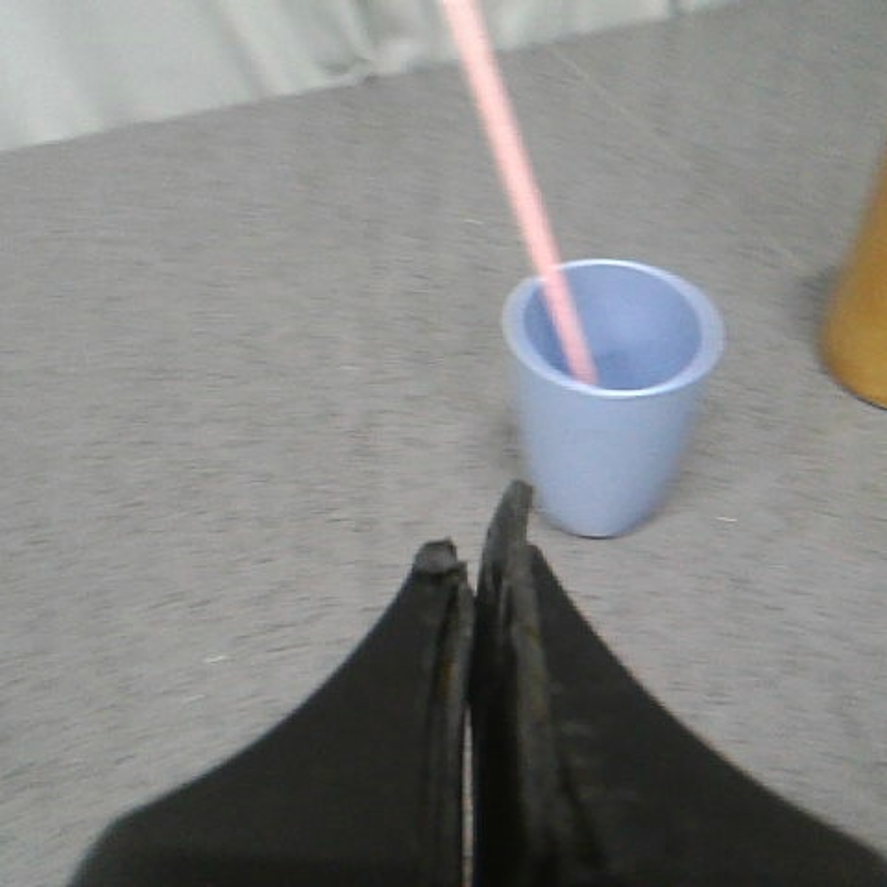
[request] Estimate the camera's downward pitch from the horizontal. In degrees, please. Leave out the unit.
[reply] 49
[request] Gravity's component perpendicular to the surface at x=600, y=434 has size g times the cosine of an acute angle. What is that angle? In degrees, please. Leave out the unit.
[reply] 83
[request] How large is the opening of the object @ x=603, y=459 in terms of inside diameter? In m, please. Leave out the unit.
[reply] 0.072
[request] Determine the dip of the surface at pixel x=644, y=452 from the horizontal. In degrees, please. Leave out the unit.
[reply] 82
